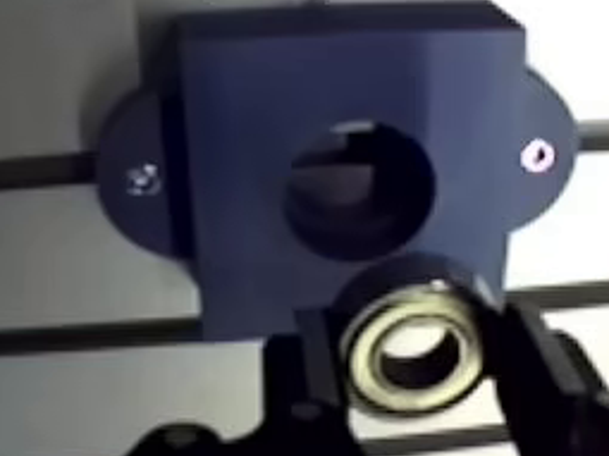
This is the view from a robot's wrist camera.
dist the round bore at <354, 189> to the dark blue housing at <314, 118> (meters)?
The distance is about 0.038 meters.
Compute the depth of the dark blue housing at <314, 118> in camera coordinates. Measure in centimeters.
Roughly 19.5 centimeters from the viewpoint.
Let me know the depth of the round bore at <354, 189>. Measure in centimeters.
The depth is 22.9 centimeters.
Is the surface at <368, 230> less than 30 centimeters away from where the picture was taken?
Yep.
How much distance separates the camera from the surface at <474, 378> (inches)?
About 7.1 inches.
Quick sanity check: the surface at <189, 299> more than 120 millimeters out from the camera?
Yep.
